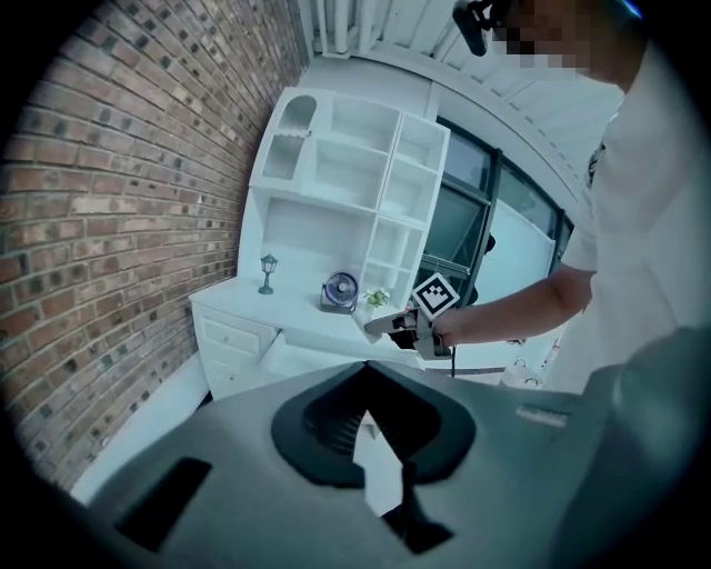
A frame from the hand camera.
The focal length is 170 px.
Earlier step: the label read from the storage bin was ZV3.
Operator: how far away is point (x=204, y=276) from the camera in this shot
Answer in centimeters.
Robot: 70.8
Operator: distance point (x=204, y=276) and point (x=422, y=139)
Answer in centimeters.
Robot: 154.3
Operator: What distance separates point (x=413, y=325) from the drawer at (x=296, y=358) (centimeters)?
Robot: 49.4
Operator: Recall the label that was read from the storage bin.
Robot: The storage bin's label was ZV3.
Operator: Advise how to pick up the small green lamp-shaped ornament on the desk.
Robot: Grip its narrow stem gently.
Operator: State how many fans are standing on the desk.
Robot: There is one fan on the desk.
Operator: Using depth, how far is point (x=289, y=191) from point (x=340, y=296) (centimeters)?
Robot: 59.2
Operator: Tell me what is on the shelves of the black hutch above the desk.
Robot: The hutch is white, not black, and its shelves look mostly empty.
